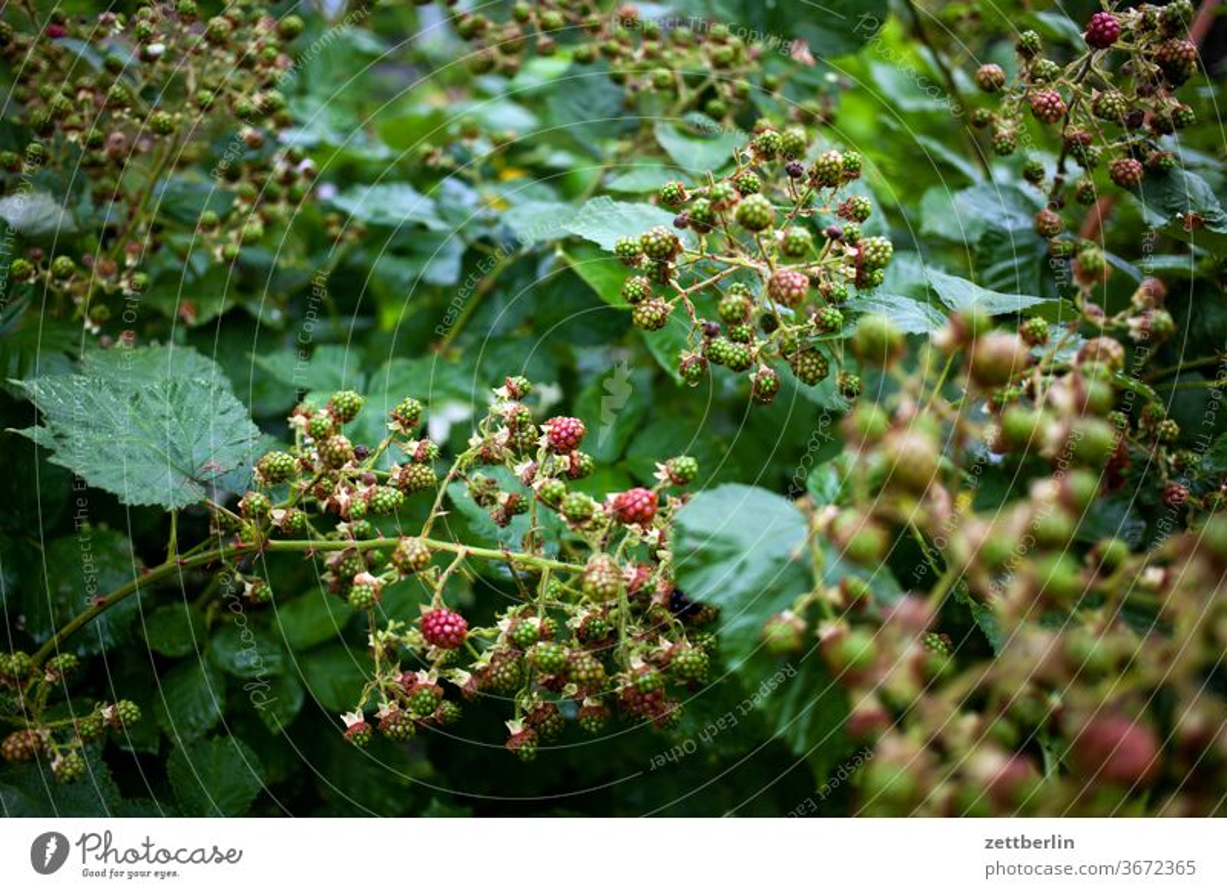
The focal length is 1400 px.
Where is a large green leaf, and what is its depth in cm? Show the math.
Location: (747, 594)
Endpoints: (717, 490), (824, 772)
Size in pixels = √((824 - 717)² + (772 - 490)²) = 302 px
True size ≈ 9.9 cm
Depth = focal length · true size / size in pixels = 1400 · 9.9 / 302 = 45.9 cm
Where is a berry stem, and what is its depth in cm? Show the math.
Location: (275, 547)
Endpoints: (36, 652), (578, 565)
Size in pixels = √((578 - 36)² + (652 - 565)²) = 549 px
True size ≈ 20.2 cm
Depth = focal length · true size / size in pixels = 1400 · 20.2 / 549 = 51.5 cm
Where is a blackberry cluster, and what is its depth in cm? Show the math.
Location: (764, 263)
Endpoints: (678, 370), (859, 158)
Size in pixels = √((859 - 678)² + (370 - 158)²) = 279 px
True size ≈ 9.9 cm
Depth = focal length · true size / size in pixels = 1400 · 9.9 / 279 = 49.7 cm
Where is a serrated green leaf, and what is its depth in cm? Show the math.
Location: (146, 424)
Endpoints: (29, 396), (256, 439)
Size in pixels = √((256 - 29)² + (439 - 396)²) = 231 px
True size ≈ 8.5 cm
Depth = focal length · true size / size in pixels = 1400 · 8.5 / 231 = 51.5 cm
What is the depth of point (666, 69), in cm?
63.4
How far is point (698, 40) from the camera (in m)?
0.655
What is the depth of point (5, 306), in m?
0.602
